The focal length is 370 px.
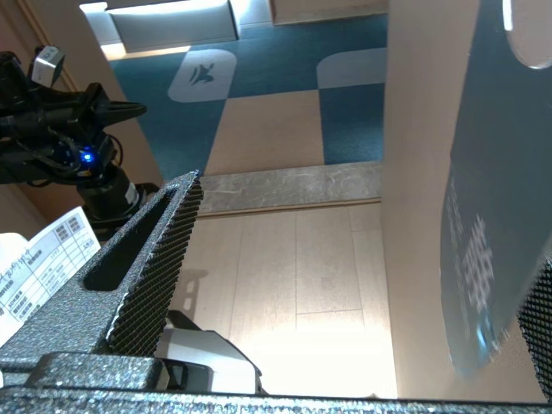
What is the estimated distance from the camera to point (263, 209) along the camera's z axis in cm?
146.3

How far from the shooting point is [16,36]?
39.32 inches

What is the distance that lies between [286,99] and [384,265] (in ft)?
4.052

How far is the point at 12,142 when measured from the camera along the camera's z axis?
63.5 cm

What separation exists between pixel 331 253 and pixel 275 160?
60.1 centimetres

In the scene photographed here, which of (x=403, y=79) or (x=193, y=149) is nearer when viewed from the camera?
(x=403, y=79)

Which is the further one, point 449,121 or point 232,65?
point 232,65

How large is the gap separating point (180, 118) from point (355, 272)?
1407 millimetres

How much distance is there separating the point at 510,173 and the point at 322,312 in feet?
3.549

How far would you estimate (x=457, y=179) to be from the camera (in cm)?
13.3

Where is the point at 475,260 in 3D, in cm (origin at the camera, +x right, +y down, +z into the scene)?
(6.2, 1.6, 11.0)

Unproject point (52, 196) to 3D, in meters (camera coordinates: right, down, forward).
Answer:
(-0.765, -0.037, 1.343)

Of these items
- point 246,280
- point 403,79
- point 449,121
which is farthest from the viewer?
point 246,280

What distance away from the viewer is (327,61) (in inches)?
93.19

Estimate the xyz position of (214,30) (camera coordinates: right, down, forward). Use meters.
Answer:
(-0.462, -1.336, 2.852)

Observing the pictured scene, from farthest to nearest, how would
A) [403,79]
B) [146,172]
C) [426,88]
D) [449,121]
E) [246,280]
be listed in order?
[146,172]
[246,280]
[403,79]
[426,88]
[449,121]

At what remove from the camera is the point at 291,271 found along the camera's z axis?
123.8cm

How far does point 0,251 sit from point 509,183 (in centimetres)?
41.6

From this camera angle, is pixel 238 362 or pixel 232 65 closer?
pixel 238 362

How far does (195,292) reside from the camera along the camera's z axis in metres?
1.243

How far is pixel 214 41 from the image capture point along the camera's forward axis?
2902mm

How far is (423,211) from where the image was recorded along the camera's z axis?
512 mm

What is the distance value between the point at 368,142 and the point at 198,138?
86.3cm
